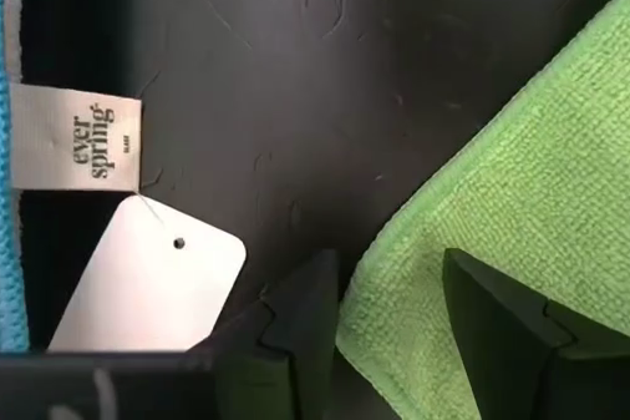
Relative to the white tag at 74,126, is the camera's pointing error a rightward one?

Yes.

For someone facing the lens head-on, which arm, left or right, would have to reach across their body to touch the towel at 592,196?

Right.

